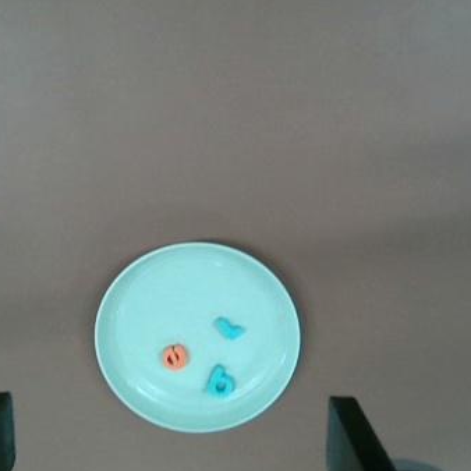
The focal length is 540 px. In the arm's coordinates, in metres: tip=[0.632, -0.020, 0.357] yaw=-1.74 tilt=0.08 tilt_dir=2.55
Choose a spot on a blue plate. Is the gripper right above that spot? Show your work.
Blue plate: pixel (202, 297)
Spot straight below the gripper: (207, 205)
Offset right in the picture ≈ -0.006 m
Offset up in the picture ≈ -0.091 m
Picture right, in the arm's axes = (cos(yaw), sin(yaw)) = (cos(-1.74), sin(-1.74)) = (-0.168, -0.986)
Picture up, in the arm's axes = (-sin(yaw), cos(yaw)) = (0.986, -0.168)
Move = offset right × picture right + offset up × picture up = -0.006 × (-0.168, -0.986) + (-0.091) × (0.986, -0.168) = (-0.089, 0.021) m
Target = tip + move = (0.632, -0.020) + (-0.089, 0.021) = (0.543, 0.001) m
Length of the move = √((-0.089)² + 0.021²) = 0.091 m
Lined up (within 0.02 m)? 0.091 ≥ 0.02, so no
